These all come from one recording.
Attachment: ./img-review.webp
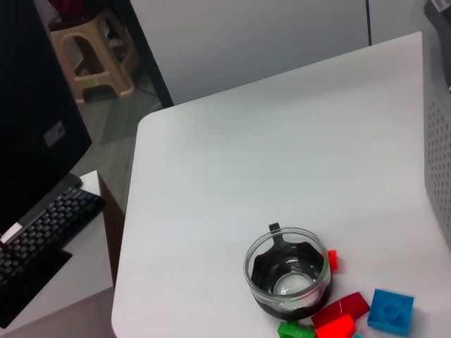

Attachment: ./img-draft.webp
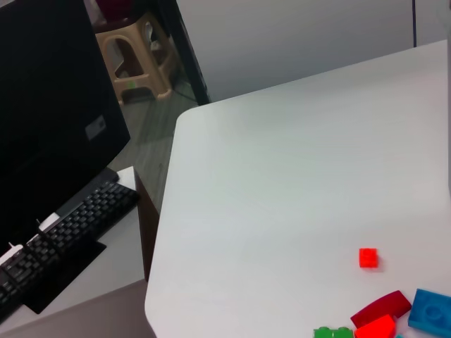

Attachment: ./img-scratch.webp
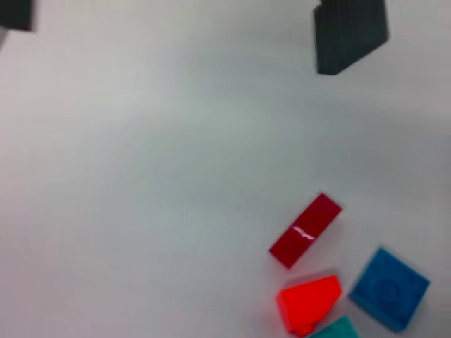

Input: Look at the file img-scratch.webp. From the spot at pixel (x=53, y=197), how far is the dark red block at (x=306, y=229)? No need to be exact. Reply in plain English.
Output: roughly 0.15 m
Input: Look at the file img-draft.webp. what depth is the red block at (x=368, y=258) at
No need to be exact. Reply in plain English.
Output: About 0.39 m from the camera.
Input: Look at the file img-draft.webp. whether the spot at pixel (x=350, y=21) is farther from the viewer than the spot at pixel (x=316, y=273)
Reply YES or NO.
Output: YES.
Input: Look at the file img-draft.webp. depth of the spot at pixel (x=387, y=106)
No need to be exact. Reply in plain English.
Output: Its depth is about 0.57 m.
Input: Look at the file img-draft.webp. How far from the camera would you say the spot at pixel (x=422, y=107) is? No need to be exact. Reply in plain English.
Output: Its depth is about 0.54 m.
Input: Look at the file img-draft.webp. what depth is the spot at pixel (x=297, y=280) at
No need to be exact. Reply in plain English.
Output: The camera is 0.41 m from the spot at pixel (x=297, y=280).
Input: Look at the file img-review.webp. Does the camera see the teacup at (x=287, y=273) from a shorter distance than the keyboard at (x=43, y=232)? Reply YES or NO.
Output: YES.
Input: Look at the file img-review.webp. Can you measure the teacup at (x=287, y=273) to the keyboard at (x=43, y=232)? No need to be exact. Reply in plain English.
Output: About 0.61 m apart.
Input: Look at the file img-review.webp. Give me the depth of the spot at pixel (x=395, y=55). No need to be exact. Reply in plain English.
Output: It's 0.64 m away.
